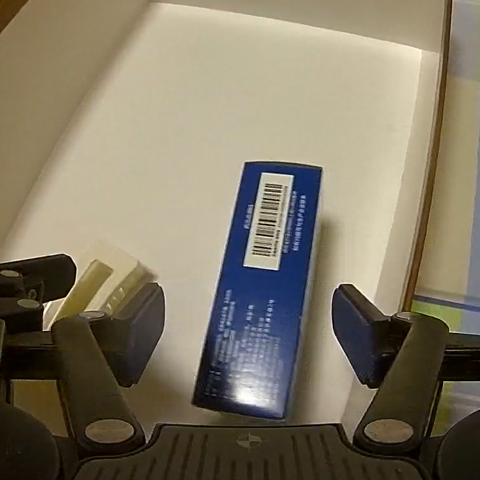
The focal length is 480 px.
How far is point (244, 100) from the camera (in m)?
0.335
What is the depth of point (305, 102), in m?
0.329
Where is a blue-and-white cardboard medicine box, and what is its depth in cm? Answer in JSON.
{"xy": [266, 286], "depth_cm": 20.0}
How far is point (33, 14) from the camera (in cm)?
26.7
